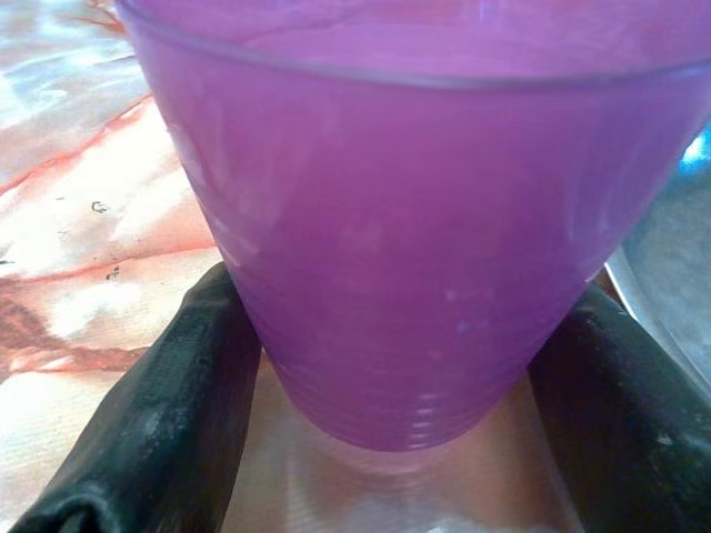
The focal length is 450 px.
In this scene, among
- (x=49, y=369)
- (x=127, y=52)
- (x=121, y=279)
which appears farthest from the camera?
(x=127, y=52)

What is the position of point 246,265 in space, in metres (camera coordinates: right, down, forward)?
(-0.015, 0.000, 0.060)

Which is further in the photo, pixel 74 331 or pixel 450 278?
pixel 74 331

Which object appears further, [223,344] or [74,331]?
[74,331]

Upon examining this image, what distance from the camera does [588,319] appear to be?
69 millimetres

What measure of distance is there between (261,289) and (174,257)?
8.8cm

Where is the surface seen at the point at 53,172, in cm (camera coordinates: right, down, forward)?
(-11.7, -3.4, 17.2)

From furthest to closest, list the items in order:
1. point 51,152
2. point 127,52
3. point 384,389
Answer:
1. point 127,52
2. point 51,152
3. point 384,389

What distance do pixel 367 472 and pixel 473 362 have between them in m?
0.04

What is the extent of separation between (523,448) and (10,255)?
6.06 inches

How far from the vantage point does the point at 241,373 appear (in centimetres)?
7.5

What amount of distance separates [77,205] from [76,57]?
14.9cm

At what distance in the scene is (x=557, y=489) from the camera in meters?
0.09

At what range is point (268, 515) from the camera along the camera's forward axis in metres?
0.08

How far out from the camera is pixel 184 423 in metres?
0.06

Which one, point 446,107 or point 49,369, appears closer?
point 446,107

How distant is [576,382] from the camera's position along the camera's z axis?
0.225 ft

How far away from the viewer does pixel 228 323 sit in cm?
7.0

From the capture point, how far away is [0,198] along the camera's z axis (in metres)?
0.16

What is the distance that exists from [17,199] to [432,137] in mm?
172

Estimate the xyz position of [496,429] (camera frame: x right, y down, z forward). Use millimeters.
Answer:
(28, 34, 94)

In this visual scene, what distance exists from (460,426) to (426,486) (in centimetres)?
1.3

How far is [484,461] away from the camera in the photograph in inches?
3.52
